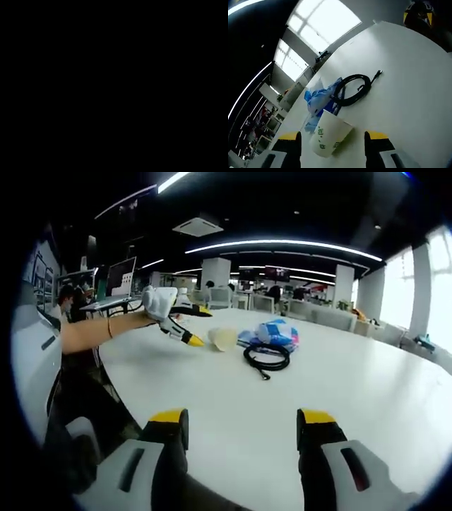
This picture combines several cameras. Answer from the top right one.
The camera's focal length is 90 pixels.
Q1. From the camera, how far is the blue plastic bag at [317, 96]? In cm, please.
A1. 28.3 centimeters

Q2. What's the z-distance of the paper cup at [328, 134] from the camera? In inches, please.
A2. 5.1 inches

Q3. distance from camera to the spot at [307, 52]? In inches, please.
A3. 114.9 inches

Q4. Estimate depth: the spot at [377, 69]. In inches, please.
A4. 10.6 inches

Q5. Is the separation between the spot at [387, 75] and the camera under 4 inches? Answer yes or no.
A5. No

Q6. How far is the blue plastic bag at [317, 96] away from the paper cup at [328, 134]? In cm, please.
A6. 16.8 centimeters

